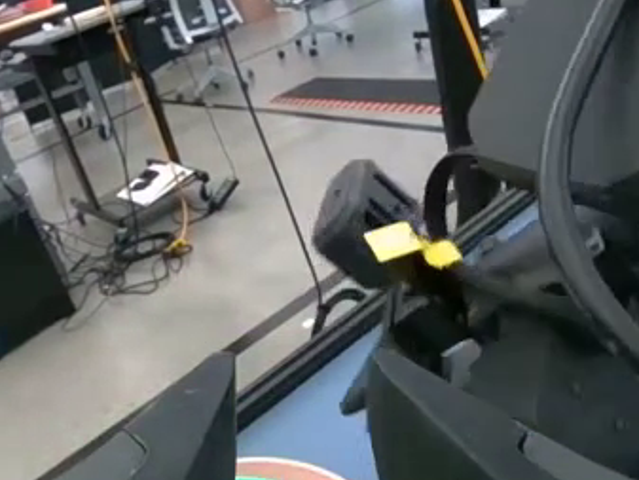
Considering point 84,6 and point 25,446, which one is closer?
point 25,446

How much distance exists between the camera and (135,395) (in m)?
1.870

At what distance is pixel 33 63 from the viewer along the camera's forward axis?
2511mm

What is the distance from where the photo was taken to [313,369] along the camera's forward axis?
1.699ft

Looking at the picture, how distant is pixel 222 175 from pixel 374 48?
2.190m

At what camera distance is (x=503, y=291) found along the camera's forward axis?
0.226 m

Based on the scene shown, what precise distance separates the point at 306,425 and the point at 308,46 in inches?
202.16

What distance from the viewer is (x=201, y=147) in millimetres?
3715

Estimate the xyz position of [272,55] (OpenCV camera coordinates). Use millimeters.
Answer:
(-420, -1551, 5299)

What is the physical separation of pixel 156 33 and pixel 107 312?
7.860 ft

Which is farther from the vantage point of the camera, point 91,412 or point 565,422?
point 91,412

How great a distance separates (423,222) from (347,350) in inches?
11.90

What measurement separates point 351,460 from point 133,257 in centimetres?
240.3

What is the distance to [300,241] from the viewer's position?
2.494 m

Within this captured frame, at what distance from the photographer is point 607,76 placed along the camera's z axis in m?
0.155

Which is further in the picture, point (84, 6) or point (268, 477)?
point (84, 6)

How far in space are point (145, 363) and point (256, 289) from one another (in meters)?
0.508

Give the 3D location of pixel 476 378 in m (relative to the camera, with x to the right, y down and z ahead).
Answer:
(0.055, 0.049, 0.224)

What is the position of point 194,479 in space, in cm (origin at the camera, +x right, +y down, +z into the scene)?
(-1.4, 2.7, 6.6)

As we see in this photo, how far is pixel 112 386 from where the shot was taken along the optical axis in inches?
75.95

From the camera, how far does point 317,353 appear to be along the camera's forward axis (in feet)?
1.710

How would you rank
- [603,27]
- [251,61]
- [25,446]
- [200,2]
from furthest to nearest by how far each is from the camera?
[251,61] → [200,2] → [25,446] → [603,27]

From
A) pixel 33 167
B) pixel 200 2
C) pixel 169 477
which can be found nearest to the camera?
pixel 169 477
